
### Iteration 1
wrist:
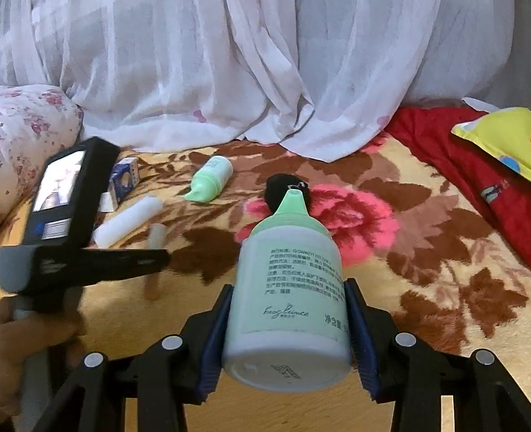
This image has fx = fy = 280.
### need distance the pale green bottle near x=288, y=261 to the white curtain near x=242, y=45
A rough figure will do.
48 cm

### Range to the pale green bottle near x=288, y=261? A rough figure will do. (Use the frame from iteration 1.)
10 cm

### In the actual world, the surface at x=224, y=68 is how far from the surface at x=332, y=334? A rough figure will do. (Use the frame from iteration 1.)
53 cm


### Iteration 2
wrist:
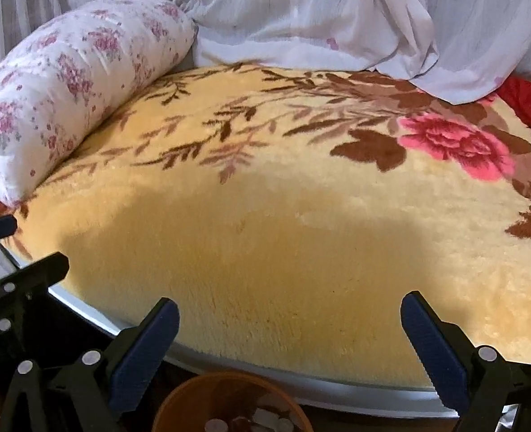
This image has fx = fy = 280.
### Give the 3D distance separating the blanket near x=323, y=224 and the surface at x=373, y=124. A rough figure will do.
25 cm

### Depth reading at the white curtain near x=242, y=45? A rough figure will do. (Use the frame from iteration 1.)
44 cm

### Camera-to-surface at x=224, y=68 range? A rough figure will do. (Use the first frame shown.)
49 cm

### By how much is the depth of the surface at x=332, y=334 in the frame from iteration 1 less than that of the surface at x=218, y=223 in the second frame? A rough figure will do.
15 cm

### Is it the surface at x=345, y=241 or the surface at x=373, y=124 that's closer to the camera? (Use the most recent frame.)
The surface at x=345, y=241

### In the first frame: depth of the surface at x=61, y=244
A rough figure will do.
12 cm

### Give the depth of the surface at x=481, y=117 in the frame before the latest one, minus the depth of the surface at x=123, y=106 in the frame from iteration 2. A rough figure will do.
-19 cm

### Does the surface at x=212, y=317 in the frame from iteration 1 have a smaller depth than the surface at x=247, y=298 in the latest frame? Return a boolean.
True

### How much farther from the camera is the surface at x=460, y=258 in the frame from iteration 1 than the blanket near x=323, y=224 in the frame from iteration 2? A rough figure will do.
4 cm

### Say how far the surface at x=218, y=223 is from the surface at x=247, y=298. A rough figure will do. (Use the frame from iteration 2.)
7 cm

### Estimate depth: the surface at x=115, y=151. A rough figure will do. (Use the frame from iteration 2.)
40 cm

